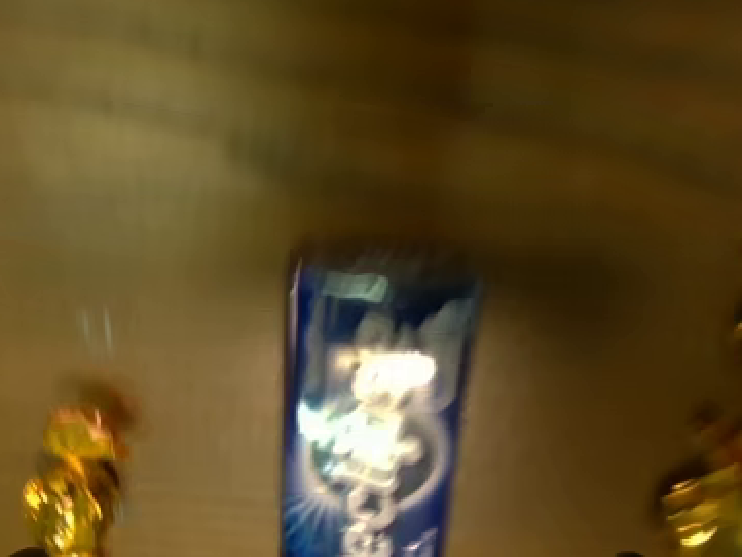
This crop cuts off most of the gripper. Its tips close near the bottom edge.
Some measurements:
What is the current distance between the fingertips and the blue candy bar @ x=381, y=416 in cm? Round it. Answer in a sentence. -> The blue candy bar @ x=381, y=416 is 4 centimeters away.
